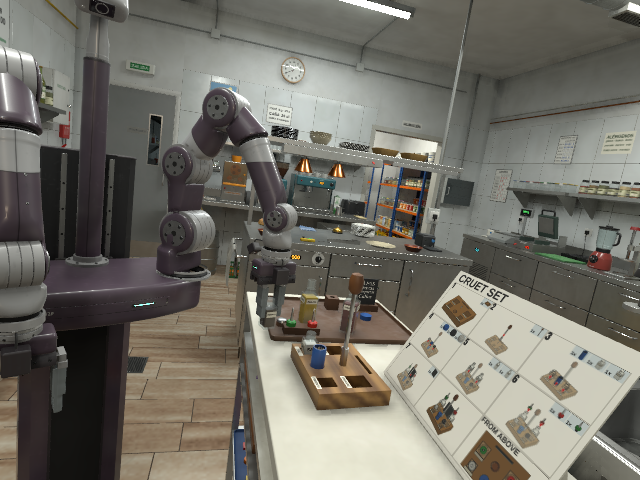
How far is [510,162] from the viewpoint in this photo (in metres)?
5.053

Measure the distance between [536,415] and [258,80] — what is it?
4770 millimetres

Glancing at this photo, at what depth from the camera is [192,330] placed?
116.63 inches

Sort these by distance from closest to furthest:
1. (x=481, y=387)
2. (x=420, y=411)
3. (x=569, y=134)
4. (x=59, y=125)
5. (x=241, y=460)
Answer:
(x=481, y=387), (x=420, y=411), (x=241, y=460), (x=59, y=125), (x=569, y=134)

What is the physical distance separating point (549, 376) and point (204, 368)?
7.386ft

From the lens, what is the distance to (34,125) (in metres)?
0.525

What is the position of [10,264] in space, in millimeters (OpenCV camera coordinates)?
(-401, 32, 493)

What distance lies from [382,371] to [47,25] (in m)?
4.357

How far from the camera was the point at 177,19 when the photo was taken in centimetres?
432.1

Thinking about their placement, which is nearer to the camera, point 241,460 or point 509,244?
point 241,460

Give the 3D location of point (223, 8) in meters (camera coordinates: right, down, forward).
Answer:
(-1.102, -2.644, 4.343)

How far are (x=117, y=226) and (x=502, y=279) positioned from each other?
3951 mm

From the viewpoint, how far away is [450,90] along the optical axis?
5.268 metres

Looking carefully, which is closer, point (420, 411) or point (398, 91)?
point (420, 411)

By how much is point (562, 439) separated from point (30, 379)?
1113mm

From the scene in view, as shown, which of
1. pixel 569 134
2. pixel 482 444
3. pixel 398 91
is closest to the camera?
pixel 482 444

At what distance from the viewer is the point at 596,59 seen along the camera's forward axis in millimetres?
4000

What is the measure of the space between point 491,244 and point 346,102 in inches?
99.32

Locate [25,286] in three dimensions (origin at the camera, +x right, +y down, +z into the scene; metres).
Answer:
(-0.405, 0.064, 0.523)

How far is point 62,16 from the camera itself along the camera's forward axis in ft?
12.390

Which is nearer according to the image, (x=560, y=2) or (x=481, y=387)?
(x=481, y=387)

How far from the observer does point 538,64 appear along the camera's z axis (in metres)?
4.626

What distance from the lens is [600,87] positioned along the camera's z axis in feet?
12.879
